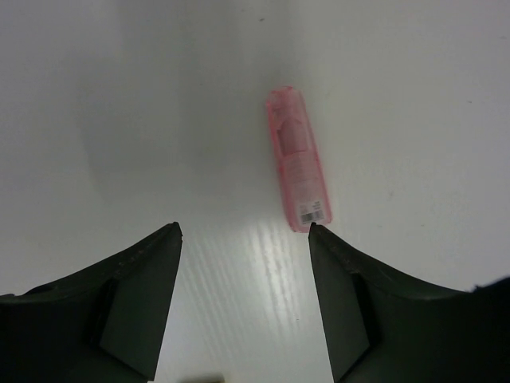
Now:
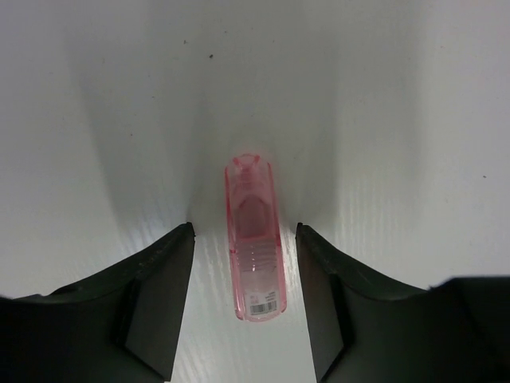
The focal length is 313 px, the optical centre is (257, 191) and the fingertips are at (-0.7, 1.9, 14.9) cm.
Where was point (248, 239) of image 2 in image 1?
[292, 155]
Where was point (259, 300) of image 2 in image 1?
[307, 209]
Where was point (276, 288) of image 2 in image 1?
[320, 198]
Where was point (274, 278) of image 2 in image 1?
[317, 188]
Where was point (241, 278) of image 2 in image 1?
[290, 191]
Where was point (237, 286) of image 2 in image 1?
[286, 201]
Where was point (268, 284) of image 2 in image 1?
[314, 194]
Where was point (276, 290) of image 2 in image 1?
[321, 200]
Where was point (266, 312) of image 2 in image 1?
[315, 220]
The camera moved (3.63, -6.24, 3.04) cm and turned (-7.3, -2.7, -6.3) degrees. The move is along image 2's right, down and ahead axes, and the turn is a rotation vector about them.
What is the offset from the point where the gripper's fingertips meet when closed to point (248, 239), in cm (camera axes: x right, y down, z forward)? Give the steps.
Same point in image 1: (292, 155)
Lens distortion: small
Without the rotation = (292, 155) rotated by (7.3, 2.7, 6.3) degrees = (314, 119)
Disparity in y = 119 − 239 = -120 px
Pixels from centre = 119 − 191 = -72 px
Depth = (focal length × move down − pixels from centre × move ahead) / disparity = (313 × (-6.24) − (-72) × 3.04) / (-120) = (-1953.12 − (-218.88)) / (-120) = -1734.24 / (-120) = 14.5 cm
Right of the camera = (x − centre x) × depth / focal length = (248 − 257) × 14.5 / 313 = -0.4 cm
Down from the camera = (y − centre y) × depth / focal length = (239 − 191) × 14.5 / 313 = 2.2 cm
From the fingertips = (right, down, depth) − fingertips = (-0.4, 2.2, 14.5) − (-0.7, 1.9, 14.9) = (0.3, 0.3, -0.4) cm
Between the fingers? yes
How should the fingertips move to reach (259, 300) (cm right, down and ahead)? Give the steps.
Same point in image 1: (307, 209)
Lens distortion: small
Without the rotation = (307, 209) rotated by (7.3, 2.7, 6.3) degrees = (322, 175)
Disparity in y = 175 − 300 = -125 px
Pixels from centre = 175 − 191 = -16 px
Depth = (focal length × move down − pixels from centre × move ahead) / disparity = (313 × (-6.24) − (-16) × 3.04) / (-125) = (-1953.12 − (-48.64)) / (-125) = -1904.48 / (-125) = 15.2 cm
Right of the camera = (x − centre x) × depth / focal length = (259 − 257) × 15.2 / 313 = 0.1 cm
Down from the camera = (y − centre y) × depth / focal length = (300 − 191) × 15.2 / 313 = 5.3 cm
From the fingertips = (right, down, depth) − fingertips = (0.1, 5.3, 15.2) − (-0.7, 1.9, 14.9) = (0.8, 3.4, 0.3) cm
Between the fingers? no
